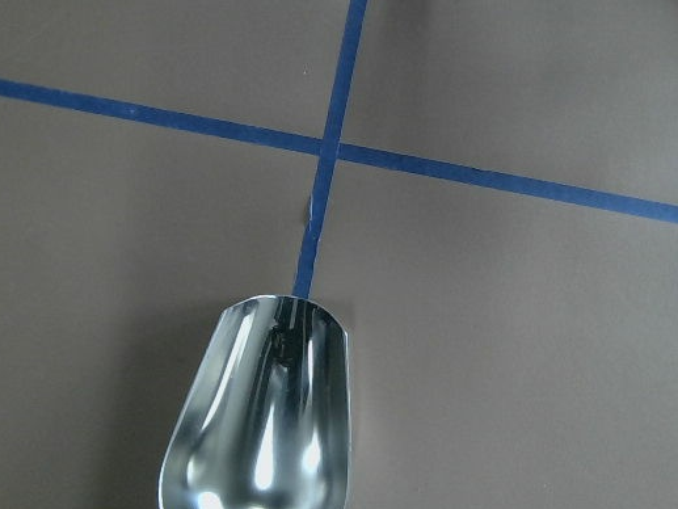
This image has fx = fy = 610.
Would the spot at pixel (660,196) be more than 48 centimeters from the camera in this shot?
no

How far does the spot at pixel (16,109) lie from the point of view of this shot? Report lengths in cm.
~36.7 centimeters

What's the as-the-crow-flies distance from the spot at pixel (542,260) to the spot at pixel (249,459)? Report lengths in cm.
~19.9 centimeters

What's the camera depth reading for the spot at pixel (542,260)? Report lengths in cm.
~35.0 centimeters

